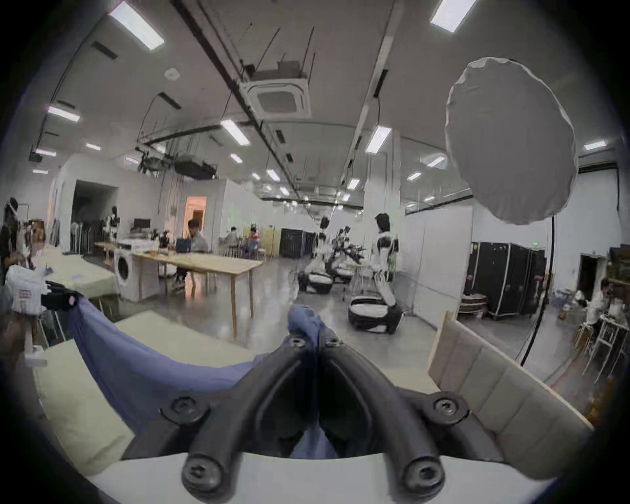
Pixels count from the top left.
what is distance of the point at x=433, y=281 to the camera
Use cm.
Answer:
241.9
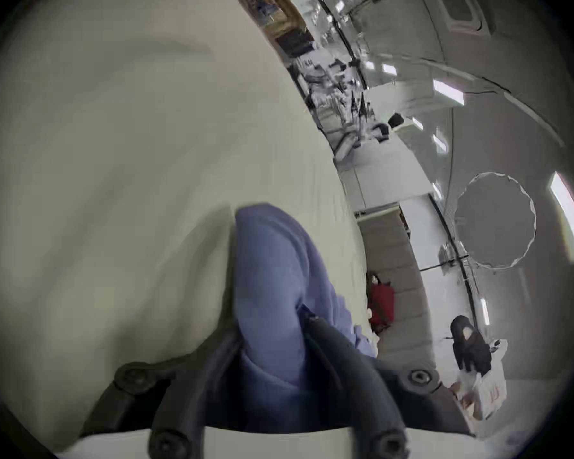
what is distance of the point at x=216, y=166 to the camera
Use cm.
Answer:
13.3
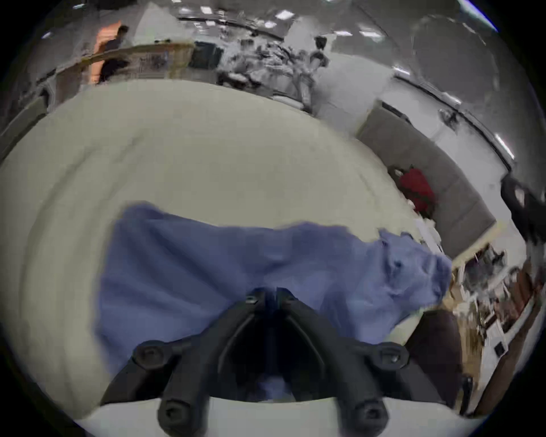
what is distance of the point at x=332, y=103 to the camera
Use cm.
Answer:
236.4
